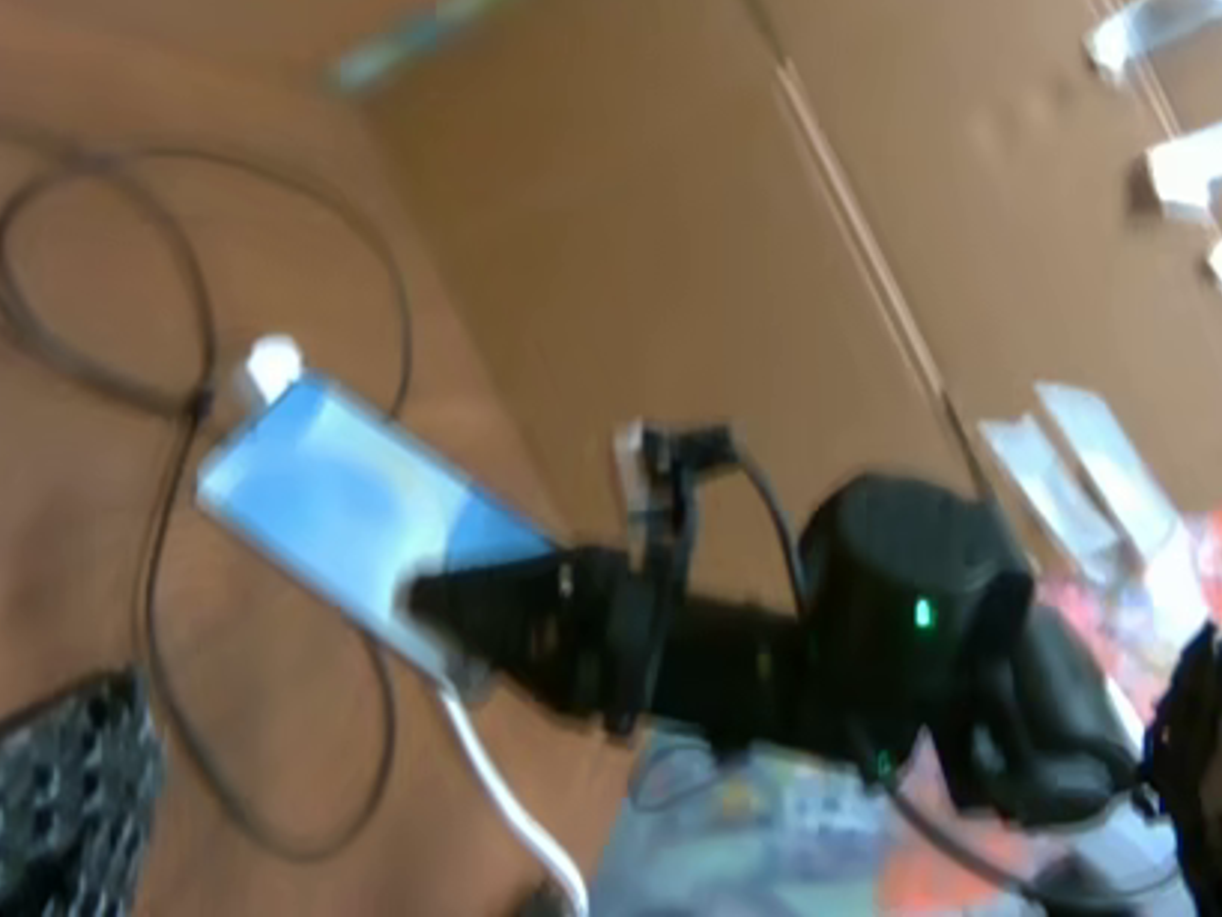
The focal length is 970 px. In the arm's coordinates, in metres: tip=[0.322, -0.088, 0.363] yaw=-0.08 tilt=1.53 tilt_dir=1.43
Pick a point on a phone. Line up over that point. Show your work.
Phone: at (324, 485)
Spot straight below the gripper: left of the picture
Offset right in the picture ≈ 0.082 m
Offset up in the picture ≈ 0.271 m
Picture right, in the arm's axes = (cos(yaw), sin(yaw)) = (cos(-0.08), sin(-0.08)) = (0.997, -0.080)
Picture up, in the arm's axes = (-sin(yaw), cos(yaw)) = (0.080, 0.997)
Move = offset right * picture right + offset up * picture up = 0.082 * (0.997, -0.080) + 0.271 * (0.080, 0.997) = (0.103, 0.264) m
Target = tip + move = (0.322, -0.088) + (0.103, 0.264) = (0.425, 0.176) m
Length of the move = sqrt(0.103^2 + 0.264^2) = 0.283 m
Lined up to begin with (within 0.02 m)? 0.283 >= 0.02, so no
